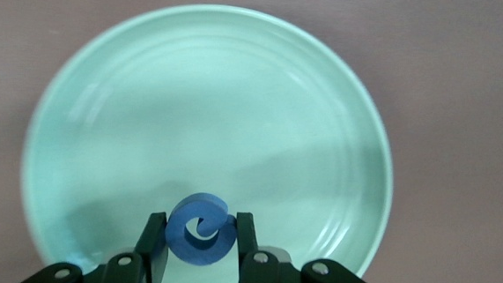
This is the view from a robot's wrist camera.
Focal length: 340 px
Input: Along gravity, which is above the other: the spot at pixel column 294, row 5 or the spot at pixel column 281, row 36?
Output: It's the spot at pixel column 281, row 36.
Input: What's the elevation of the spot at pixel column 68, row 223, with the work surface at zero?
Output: It's 0.015 m up.
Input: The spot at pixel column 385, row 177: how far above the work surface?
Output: It's 0.026 m up.
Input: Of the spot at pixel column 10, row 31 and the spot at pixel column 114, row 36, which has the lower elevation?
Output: It's the spot at pixel column 10, row 31.
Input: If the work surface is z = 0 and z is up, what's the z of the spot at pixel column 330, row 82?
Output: Its height is 0.015 m.
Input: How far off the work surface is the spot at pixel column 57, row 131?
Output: It's 0.018 m up.
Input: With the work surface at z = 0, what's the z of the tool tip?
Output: I'd estimate 0.048 m.
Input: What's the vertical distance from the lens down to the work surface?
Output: The camera is at 0.199 m.
